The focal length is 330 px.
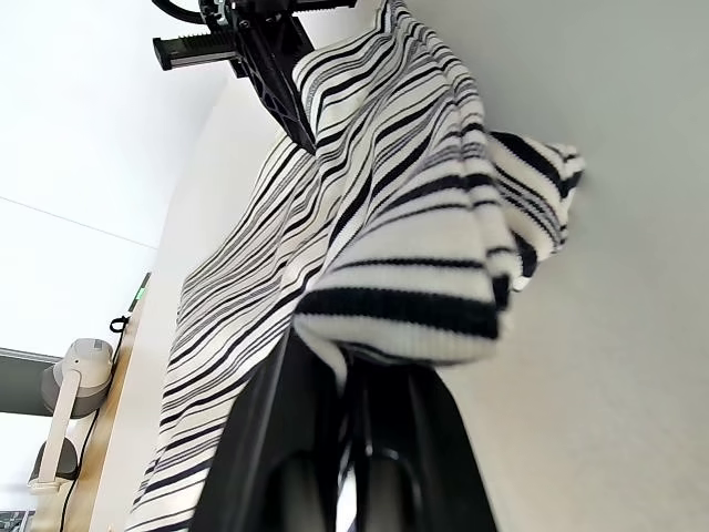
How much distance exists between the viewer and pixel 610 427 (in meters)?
0.096

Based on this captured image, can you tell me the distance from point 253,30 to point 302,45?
28 mm

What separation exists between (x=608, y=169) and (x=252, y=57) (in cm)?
18.3

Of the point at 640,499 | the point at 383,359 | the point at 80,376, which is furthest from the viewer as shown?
the point at 80,376

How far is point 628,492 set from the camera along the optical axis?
0.292 feet

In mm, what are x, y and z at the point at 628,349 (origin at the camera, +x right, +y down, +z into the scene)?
(80, 19, 99)

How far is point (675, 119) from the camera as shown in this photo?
0.107m

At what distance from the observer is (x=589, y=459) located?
0.097m

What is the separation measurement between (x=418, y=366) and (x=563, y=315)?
0.076m

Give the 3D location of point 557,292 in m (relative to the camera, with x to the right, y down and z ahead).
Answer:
(0.069, 0.002, 0.115)

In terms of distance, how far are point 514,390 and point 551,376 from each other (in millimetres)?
13

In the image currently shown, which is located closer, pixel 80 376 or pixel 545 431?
pixel 545 431

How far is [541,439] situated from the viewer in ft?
0.350

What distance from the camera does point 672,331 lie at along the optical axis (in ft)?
0.305

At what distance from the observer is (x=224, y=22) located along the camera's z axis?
193 mm

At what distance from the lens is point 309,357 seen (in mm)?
62

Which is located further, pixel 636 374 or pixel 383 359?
pixel 636 374

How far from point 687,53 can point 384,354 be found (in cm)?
14.8

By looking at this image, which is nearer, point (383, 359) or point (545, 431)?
point (383, 359)

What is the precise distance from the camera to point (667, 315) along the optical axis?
95 mm

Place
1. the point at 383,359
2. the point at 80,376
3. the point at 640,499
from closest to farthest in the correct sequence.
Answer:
the point at 383,359, the point at 640,499, the point at 80,376

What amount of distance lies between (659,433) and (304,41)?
0.750ft

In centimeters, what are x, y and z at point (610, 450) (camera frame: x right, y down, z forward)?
(7.2, 4.7, 9.4)
